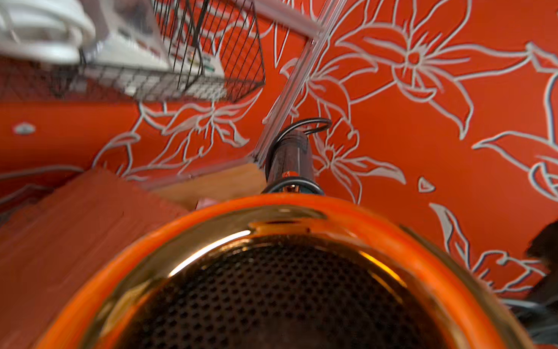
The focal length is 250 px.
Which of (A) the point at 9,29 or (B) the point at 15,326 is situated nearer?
(A) the point at 9,29

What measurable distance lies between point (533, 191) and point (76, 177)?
0.863m

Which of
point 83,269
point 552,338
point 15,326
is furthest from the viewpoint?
point 83,269

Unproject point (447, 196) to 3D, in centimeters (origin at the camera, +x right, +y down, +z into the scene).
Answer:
(40.9, 5.1, 61.3)

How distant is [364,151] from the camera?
2.305 ft

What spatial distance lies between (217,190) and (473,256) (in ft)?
2.114

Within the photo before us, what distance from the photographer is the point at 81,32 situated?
0.555 ft

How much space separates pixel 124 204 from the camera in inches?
16.60

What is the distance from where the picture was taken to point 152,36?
0.258 meters

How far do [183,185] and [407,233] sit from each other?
1.939ft

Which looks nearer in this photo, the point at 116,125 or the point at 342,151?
the point at 116,125

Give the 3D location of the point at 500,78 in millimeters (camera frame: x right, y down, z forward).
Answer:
(453, -181, 523)

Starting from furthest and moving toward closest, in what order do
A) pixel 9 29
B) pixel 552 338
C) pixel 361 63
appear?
pixel 361 63, pixel 552 338, pixel 9 29

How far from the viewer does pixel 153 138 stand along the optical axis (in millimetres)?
517

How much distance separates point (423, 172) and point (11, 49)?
0.706 m

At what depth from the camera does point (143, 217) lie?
0.422 metres

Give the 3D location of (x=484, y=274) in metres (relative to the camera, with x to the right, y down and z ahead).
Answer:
(0.495, 0.227, 0.597)

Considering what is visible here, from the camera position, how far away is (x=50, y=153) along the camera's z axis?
0.390 m

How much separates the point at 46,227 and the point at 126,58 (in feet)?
0.859

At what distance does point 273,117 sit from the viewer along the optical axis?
0.806m

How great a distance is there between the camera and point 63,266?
31.8 centimetres

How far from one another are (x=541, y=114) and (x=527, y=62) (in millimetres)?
99

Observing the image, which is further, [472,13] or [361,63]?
[361,63]
